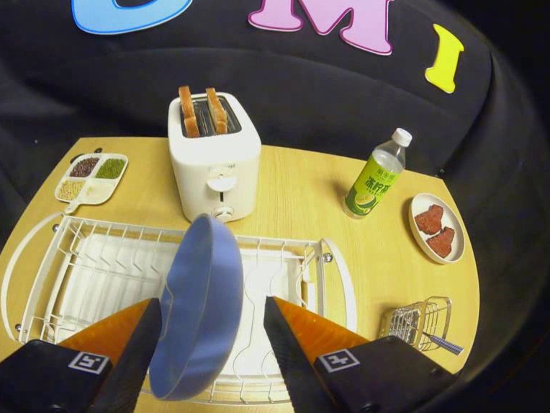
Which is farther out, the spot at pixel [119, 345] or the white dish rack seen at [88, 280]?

white dish rack seen at [88, 280]

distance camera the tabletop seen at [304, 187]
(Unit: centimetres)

50.3

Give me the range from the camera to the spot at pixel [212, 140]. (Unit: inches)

11.4

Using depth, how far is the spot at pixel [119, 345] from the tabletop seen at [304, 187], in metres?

0.467

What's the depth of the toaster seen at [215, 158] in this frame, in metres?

0.279

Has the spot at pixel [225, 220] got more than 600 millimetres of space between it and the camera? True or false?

false

